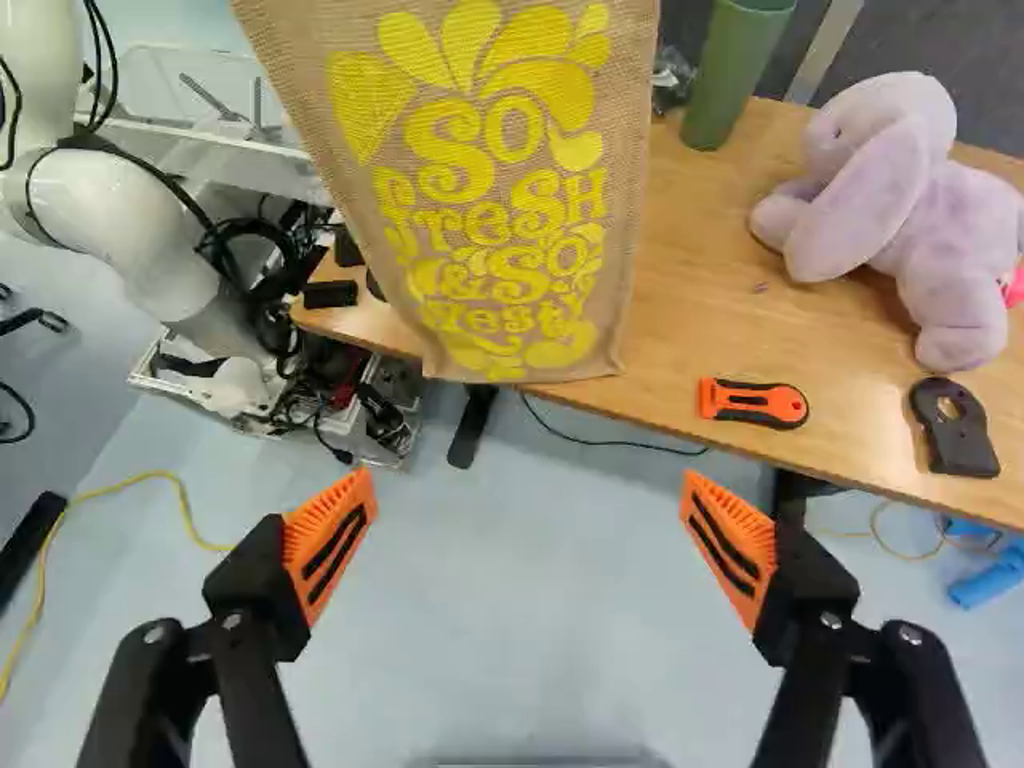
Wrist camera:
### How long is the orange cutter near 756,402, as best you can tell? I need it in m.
0.11 m

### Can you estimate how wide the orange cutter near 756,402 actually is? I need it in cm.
4 cm

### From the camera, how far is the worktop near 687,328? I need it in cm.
45 cm

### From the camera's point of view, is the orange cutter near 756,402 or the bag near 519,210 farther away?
the orange cutter

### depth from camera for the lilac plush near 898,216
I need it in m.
0.36 m

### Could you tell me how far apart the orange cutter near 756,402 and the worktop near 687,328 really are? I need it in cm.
11 cm

